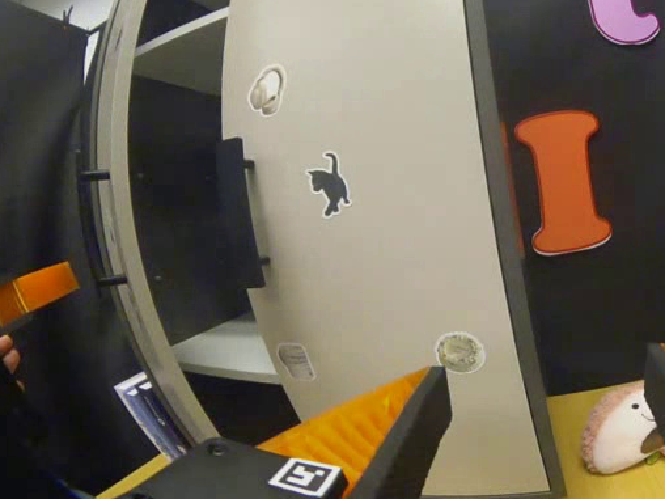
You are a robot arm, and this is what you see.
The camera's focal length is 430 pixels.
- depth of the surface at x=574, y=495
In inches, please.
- From the lens, the surface at x=574, y=495 is about 19.2in away.
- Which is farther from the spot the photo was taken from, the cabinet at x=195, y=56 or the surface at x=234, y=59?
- Depth comparison of the cabinet at x=195, y=56 and the surface at x=234, y=59: the farther is the cabinet at x=195, y=56.
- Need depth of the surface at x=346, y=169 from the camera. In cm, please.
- The surface at x=346, y=169 lies at roughly 35.5cm from the camera.
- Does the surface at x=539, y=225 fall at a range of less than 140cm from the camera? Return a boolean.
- True
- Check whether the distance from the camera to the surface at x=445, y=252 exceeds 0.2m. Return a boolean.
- True
